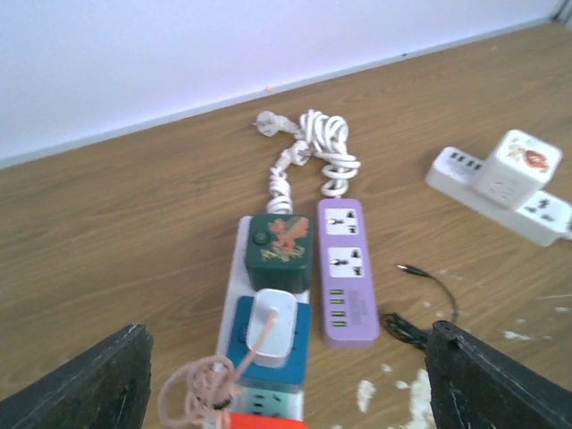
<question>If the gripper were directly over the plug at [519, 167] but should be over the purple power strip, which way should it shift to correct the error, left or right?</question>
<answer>Left</answer>
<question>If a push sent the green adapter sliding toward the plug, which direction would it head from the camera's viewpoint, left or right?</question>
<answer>Right</answer>
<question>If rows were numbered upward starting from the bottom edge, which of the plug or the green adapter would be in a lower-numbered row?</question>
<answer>The green adapter</answer>
